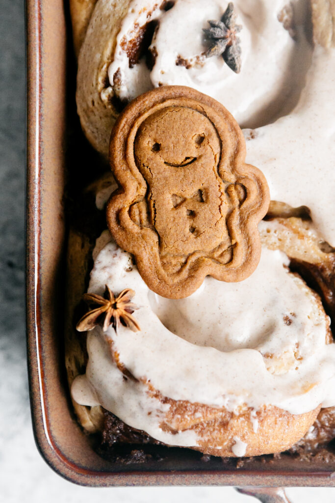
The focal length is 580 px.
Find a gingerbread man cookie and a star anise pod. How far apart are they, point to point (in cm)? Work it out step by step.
Gingerbread man cookie: pixel (184, 191), depth ~ 22.4 cm
Star anise pod: pixel (109, 311), depth ~ 22.0 cm
Offset in the image plane ~ 5.4 cm
Depth offset = 22.4 - 22.0 = 0.4 cm
Straight-line distance = sqrt(offset in the image plane**2 + depth offset**2) = sqrt(5.4**2 + 0.4**2) = 5.4 cm
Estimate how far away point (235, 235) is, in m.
0.227
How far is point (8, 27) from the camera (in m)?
0.289
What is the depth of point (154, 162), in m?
0.222
